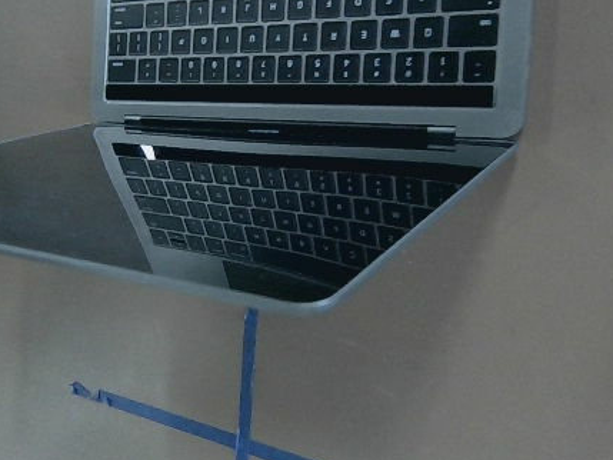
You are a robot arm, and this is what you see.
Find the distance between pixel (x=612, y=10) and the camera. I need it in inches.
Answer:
approx. 12.1 inches
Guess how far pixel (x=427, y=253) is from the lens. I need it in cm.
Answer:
approx. 36.5 centimetres
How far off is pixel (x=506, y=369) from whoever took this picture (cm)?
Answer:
approx. 34.8 centimetres
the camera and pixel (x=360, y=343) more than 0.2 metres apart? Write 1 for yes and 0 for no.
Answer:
1
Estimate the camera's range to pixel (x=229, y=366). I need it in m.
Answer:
approx. 0.439 metres
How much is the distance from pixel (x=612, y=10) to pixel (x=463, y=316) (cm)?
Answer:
approx. 17.0 centimetres
